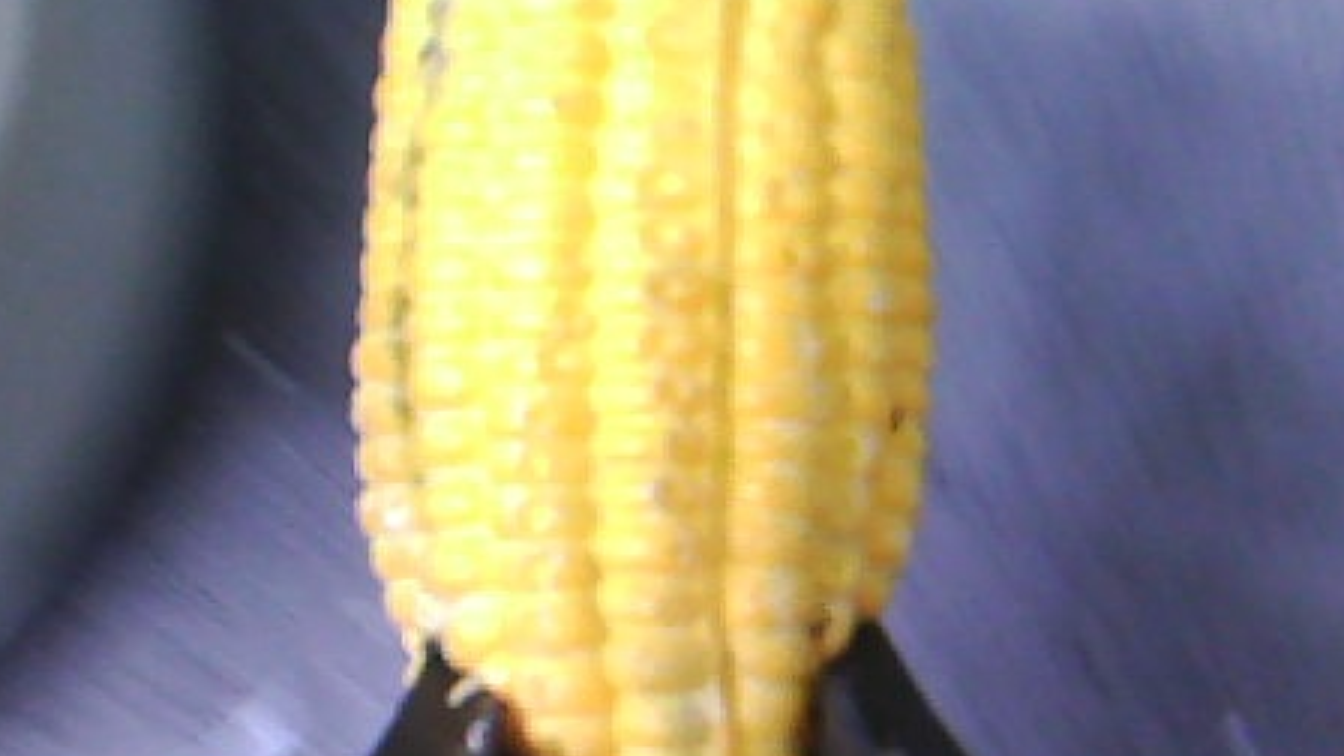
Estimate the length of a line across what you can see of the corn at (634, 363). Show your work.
Actual size ≈ 4.2 cm
Endpoints: (355, 363), (928, 363)
Size in the image = 928 - 355 = 573 px
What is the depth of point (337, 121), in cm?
28.8
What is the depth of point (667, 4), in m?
0.097
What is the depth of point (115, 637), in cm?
26.3
